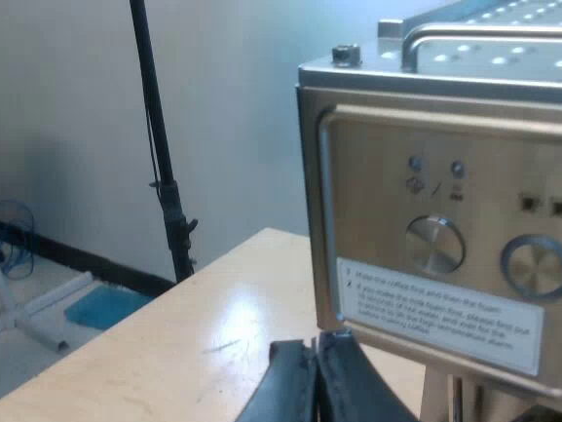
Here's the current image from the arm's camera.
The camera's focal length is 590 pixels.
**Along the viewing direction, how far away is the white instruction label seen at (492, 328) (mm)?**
181 mm.

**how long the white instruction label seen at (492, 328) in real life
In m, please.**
0.068 m.

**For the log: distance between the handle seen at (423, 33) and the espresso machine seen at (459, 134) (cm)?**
2.9 cm.

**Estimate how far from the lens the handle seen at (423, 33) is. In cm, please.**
16.3 cm.

